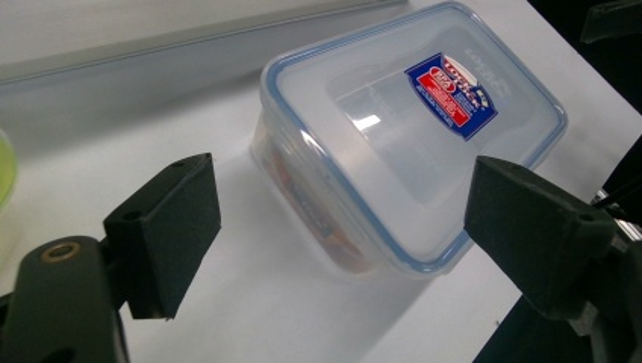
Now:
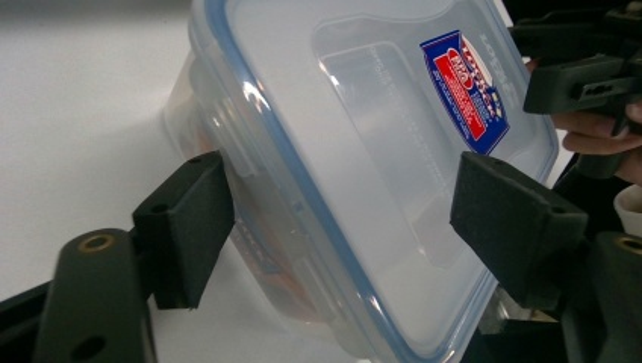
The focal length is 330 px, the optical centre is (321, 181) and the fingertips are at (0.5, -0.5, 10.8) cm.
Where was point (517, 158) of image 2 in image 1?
[511, 134]
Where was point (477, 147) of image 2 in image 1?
[461, 131]
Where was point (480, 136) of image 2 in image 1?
[464, 123]
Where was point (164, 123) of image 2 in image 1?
[252, 154]
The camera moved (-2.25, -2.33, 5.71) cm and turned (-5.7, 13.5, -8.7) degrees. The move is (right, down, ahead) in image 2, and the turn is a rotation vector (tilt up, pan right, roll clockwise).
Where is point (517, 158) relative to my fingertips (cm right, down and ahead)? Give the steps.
Same point in image 1: (511, 134)
Lens distortion: small
Corrected for the turn = (511, 134) rotated by (5.7, -13.5, 8.7) degrees = (427, 128)
Shift in x = 427 - 517 = -90 px
Pixels from centre = 427 - 321 = 106 px
Depth = (focal length × move right - pixels from centre × move ahead) / shift = (330 × (-2.25) - 106 × 5.71) / (-90) = (-742.5 - 605.26) / (-90) = -1347.76 / (-90) = 15.0 cm
Right of the camera = (x - centre x) × depth / focal length = (517 - 321) × 15.0 / 330 = 8.9 cm
Down from the camera = (y - centre y) × depth / focal length = (158 - 181) × 15.0 / 330 = -1.0 cm
Offset = (right, down, depth) - fingertips = (8.9, -1.0, 15.0) - (0.5, -0.5, 10.8) = (8.4, -0.5, 4.2) cm
Between the fingers? no
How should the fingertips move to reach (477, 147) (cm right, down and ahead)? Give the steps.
Same point in image 1: (461, 131)
Lens distortion: small
Corrected for the turn = (461, 131) rotated by (5.7, -13.5, 8.7) degrees = (386, 117)
Shift in x = 386 - 477 = -91 px
Pixels from centre = 386 - 321 = 65 px
Depth = (focal length × move right - pixels from centre × move ahead) / shift = (330 × (-2.25) - 65 × 5.71) / (-91) = (-742.5 - 371.15) / (-91) = -1113.65 / (-91) = 12.2 cm
Right of the camera = (x - centre x) × depth / focal length = (477 - 321) × 12.2 / 330 = 5.8 cm
Down from the camera = (y - centre y) × depth / focal length = (147 - 181) × 12.2 / 330 = -1.3 cm
Offset = (right, down, depth) - fingertips = (5.8, -1.3, 12.2) - (0.5, -0.5, 10.8) = (5.3, -0.8, 1.4) cm
Between the fingers? no
